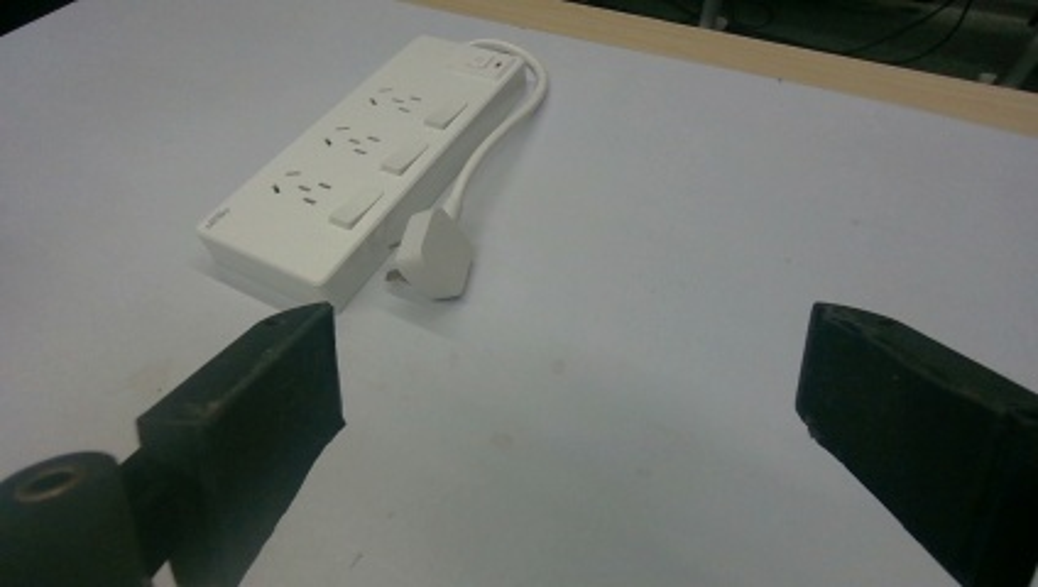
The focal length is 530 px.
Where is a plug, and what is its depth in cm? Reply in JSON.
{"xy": [434, 253], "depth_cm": 24.7}
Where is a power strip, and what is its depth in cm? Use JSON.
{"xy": [304, 231], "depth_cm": 26.5}
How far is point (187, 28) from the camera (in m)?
0.452
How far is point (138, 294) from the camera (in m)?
0.275
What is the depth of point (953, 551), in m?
0.067
